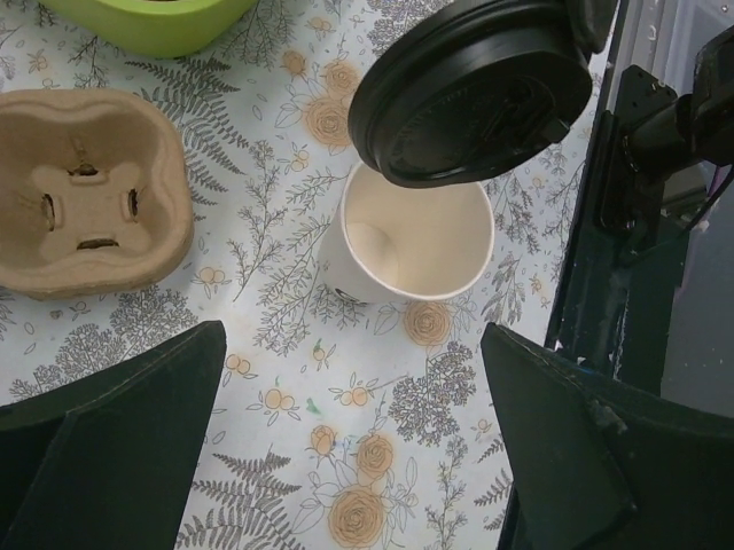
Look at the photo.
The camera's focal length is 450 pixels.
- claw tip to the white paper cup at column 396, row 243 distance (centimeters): 20.3
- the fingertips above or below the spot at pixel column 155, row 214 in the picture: below
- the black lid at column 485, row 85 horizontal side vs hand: right
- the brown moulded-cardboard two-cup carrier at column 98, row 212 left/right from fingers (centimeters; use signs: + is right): -15.4
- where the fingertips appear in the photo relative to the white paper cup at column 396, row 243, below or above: below
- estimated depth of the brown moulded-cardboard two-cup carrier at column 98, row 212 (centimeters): 26.4
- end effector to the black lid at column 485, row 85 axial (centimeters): 5.0
